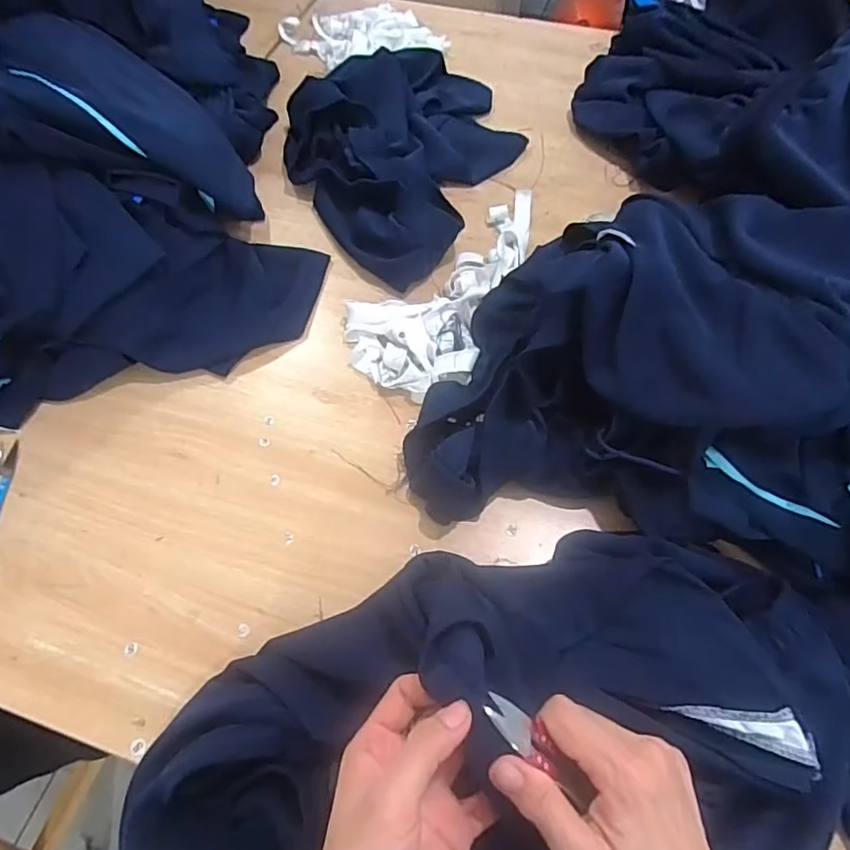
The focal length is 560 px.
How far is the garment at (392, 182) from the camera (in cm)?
75.4
